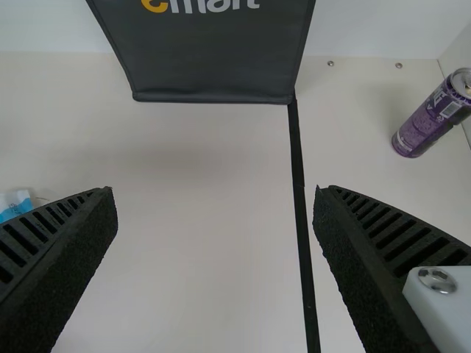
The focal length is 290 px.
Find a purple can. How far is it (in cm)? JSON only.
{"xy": [445, 109], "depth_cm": 38.9}
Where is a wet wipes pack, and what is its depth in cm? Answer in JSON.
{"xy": [15, 202], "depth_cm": 45.1}
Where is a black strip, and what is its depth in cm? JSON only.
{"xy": [295, 136], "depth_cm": 51.2}
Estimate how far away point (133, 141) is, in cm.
50.1
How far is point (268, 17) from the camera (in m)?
0.387
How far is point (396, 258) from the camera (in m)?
0.074
